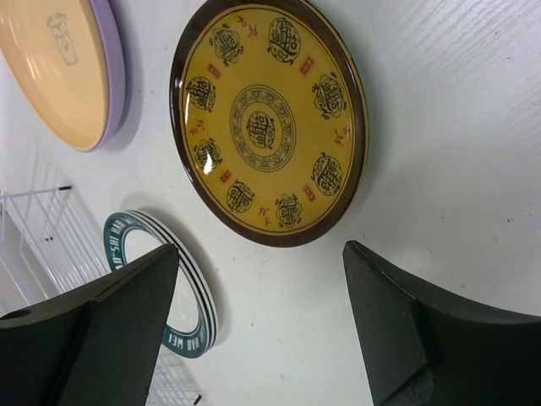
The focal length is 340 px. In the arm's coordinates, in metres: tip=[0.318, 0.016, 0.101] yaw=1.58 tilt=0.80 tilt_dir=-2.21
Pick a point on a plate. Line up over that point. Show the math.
Plate: pixel (269, 120)
Spot straight below the gripper: (329, 204)
Gap right in the picture: about -0.048 m
Gap up in the picture: about 0.042 m
Picture right, in the arm's axes = (cos(yaw), sin(yaw)) = (cos(1.58), sin(1.58)) = (-0.009, 1.000)
Picture up, in the arm's axes = (-sin(yaw), cos(yaw)) = (-1.000, -0.009)
Move = gap right * picture right + gap up * picture up = -0.048 * (-0.009, 1.000) + 0.042 * (-1.000, -0.009) = (-0.042, -0.048) m
New position = tip + move = (0.318, 0.016) + (-0.042, -0.048) = (0.276, -0.032) m
Distance to move = sqrt((-0.042)^2 + (-0.048)^2) = 0.064 m
Lined up to begin with (within 0.02 m)? 0.064 >= 0.02, so no
